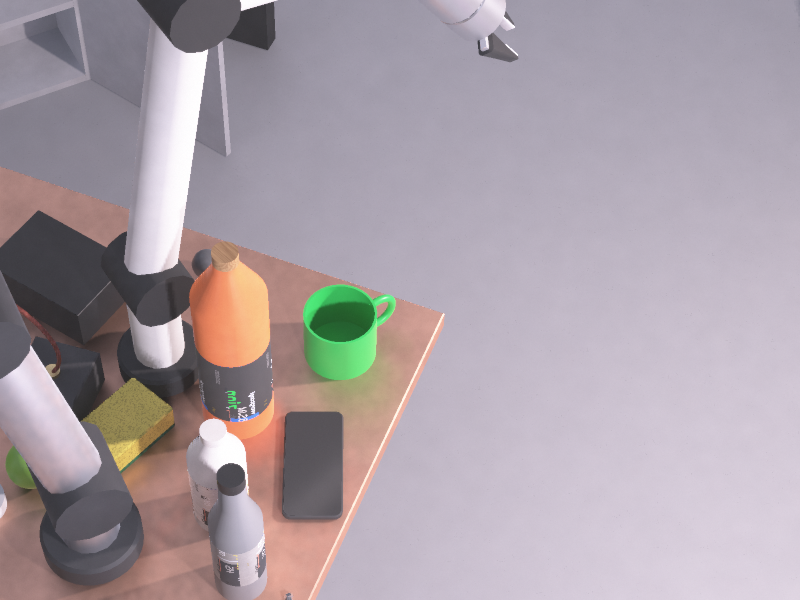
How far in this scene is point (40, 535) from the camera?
1.891 m

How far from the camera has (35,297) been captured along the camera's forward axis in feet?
6.796

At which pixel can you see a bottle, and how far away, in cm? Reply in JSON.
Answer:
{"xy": [233, 343], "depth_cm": 185.3}

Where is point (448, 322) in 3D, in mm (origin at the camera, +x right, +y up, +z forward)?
(91, -42, 3090)

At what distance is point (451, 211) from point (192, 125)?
154.4 cm

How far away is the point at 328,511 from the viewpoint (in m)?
1.948

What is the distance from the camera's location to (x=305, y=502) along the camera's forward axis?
1.954 meters

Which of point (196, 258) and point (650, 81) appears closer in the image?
point (196, 258)

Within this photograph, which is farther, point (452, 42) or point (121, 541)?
point (452, 42)

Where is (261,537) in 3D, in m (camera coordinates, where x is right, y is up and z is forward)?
(-0.151, -0.259, 1.802)

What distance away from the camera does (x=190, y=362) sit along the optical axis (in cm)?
203.8

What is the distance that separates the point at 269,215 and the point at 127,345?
3.958 ft

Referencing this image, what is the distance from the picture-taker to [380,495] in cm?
286.2

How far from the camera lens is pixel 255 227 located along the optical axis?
3.214 m

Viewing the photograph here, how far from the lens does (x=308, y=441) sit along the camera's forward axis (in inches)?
78.96

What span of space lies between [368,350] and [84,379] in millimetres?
348

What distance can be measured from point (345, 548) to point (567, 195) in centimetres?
90.3

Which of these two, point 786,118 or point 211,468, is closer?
point 211,468
